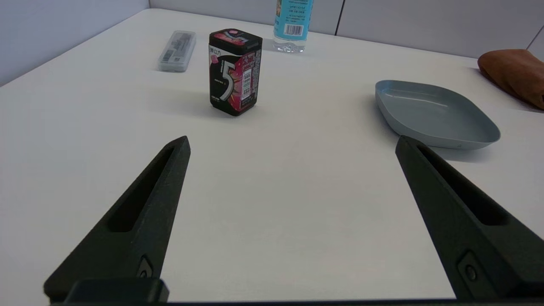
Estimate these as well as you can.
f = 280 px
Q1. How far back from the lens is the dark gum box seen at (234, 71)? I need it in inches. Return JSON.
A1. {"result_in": 11}

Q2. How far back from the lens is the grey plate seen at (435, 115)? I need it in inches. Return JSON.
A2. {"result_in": 14}

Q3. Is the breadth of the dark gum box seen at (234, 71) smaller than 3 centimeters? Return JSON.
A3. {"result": false}

